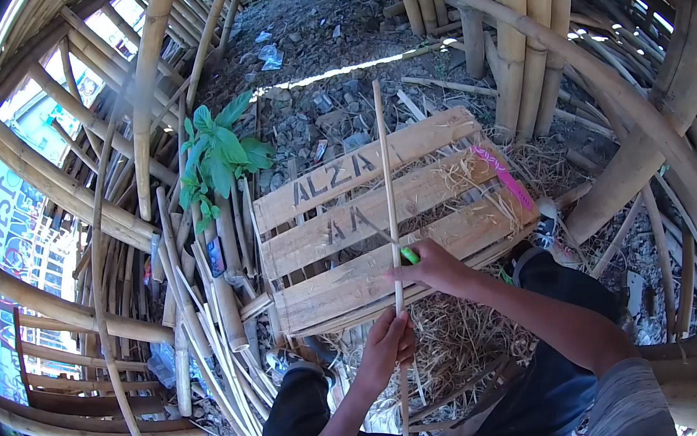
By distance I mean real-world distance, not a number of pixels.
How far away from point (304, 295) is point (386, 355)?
0.261 meters

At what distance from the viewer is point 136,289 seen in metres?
1.231

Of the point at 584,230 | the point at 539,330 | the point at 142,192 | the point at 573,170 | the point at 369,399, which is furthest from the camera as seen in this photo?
the point at 142,192

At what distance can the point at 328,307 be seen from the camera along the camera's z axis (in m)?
0.515

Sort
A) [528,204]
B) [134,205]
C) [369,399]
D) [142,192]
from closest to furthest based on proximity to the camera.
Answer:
[369,399] → [528,204] → [142,192] → [134,205]

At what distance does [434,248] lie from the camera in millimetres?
354

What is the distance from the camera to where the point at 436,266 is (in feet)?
1.106

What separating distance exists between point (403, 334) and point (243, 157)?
0.886 m

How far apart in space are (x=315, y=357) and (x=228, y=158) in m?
0.798

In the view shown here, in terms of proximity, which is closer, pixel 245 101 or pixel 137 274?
pixel 245 101

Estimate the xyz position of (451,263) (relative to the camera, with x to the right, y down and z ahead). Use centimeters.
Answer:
(13.7, 6.1, 33.7)

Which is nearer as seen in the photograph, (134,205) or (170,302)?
(170,302)

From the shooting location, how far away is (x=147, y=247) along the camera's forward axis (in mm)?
1119

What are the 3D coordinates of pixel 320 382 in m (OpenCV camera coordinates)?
(-0.079, 0.439, 0.622)

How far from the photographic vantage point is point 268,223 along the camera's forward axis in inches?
24.67

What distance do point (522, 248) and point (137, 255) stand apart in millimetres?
1842

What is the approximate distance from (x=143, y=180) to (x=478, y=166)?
1149 mm

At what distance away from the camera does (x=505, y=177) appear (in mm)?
497

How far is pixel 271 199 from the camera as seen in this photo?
64.9 cm

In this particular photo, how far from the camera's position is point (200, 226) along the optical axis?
3.539ft

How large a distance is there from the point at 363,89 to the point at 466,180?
0.995 meters

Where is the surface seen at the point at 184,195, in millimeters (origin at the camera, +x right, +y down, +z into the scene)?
(-769, -109, 1085)
